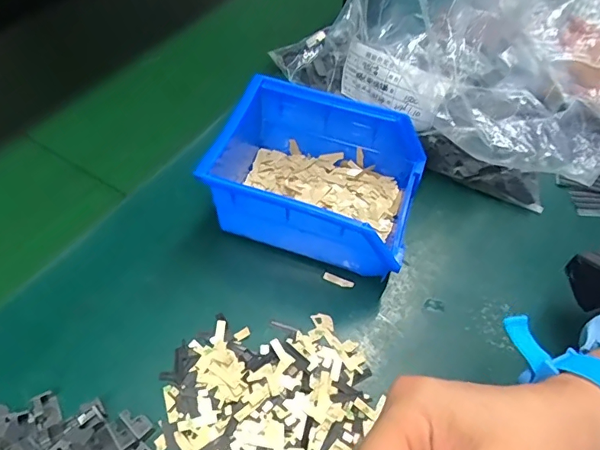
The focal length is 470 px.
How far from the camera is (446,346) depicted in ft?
1.024

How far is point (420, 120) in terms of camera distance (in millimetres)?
369

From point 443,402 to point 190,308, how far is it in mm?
188

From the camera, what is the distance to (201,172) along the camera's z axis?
0.956 feet

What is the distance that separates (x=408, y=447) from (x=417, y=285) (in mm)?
176

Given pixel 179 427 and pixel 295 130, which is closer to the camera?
pixel 179 427

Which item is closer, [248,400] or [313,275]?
[248,400]

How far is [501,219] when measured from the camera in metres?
0.383

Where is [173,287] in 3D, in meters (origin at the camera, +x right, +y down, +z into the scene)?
(-0.087, 0.043, 0.324)

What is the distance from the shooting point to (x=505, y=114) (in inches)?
13.05

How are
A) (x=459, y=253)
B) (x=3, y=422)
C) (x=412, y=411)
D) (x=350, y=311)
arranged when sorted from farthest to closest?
(x=459, y=253), (x=350, y=311), (x=3, y=422), (x=412, y=411)

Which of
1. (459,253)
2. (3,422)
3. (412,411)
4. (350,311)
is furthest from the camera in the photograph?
(459,253)

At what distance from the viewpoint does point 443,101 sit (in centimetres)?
33.2

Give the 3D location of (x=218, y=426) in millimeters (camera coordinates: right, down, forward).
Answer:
(-47, 116, 268)

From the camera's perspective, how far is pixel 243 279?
332 mm

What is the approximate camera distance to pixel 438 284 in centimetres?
33.9

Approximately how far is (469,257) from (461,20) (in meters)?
0.169

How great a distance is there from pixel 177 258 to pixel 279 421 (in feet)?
0.440

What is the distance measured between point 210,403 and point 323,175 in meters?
0.186

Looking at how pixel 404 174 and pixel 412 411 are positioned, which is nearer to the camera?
pixel 412 411

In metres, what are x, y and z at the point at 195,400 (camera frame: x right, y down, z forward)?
(-0.062, 0.103, 0.274)

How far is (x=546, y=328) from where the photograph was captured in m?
0.322

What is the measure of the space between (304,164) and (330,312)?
12.3 centimetres
